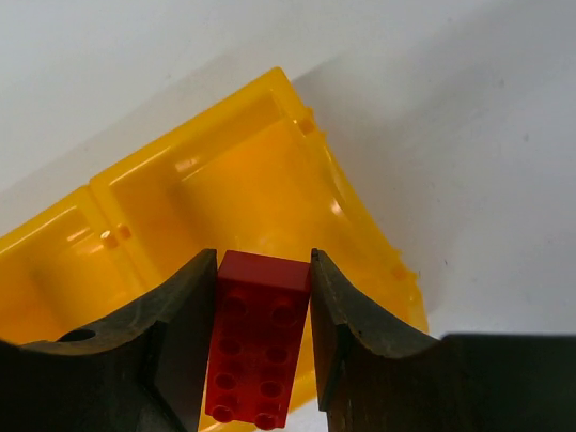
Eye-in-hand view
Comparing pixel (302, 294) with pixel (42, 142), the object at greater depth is pixel (42, 142).
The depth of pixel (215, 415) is 150 millimeters.
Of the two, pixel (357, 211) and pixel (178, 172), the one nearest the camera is pixel (357, 211).
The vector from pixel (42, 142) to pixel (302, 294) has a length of 263 millimeters.
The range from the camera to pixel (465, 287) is 289 millimeters.
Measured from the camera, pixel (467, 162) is 287 millimeters away.
